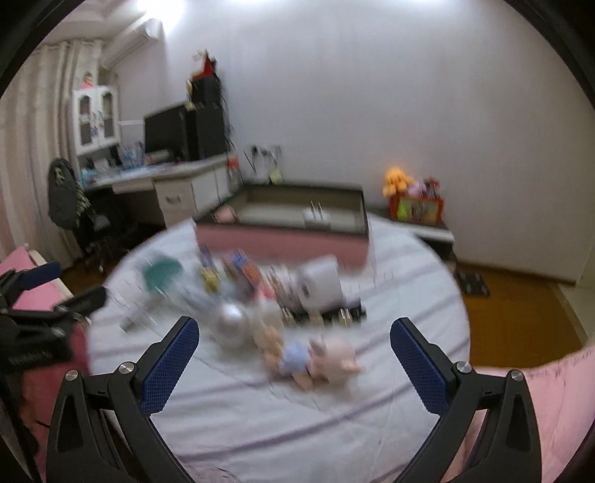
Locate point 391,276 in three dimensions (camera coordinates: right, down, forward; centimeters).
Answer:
(13.6, 3.1, 29.7)

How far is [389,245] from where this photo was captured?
1.220 feet

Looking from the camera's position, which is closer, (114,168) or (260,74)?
(260,74)

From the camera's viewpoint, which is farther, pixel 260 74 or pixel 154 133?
pixel 154 133

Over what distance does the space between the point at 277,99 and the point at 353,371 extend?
1.543 metres

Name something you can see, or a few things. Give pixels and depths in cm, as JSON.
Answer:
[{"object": "white cylinder", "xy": [322, 282], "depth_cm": 22.9}, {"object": "striped white cloth", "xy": [260, 420], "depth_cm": 14.2}, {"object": "white plug", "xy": [316, 216], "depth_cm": 35.7}, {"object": "silver ball", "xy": [231, 321], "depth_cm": 19.5}, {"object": "orange plush toy", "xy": [398, 180], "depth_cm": 117.2}]

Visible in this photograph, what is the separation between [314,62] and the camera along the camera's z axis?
3.448 ft

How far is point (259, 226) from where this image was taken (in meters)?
0.326

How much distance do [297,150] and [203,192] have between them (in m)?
0.653

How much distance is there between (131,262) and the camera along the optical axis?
13.28 inches

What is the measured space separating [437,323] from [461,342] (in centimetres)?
3.9

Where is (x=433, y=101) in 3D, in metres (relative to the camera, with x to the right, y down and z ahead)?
(0.863, -0.945, 0.973)

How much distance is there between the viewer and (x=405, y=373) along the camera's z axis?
0.562 ft

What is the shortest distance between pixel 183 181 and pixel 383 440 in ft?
4.317

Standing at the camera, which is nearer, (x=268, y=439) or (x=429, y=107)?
(x=268, y=439)

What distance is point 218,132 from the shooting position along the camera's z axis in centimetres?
129.9

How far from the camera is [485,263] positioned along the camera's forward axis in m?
1.364

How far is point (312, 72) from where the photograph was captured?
109.0cm
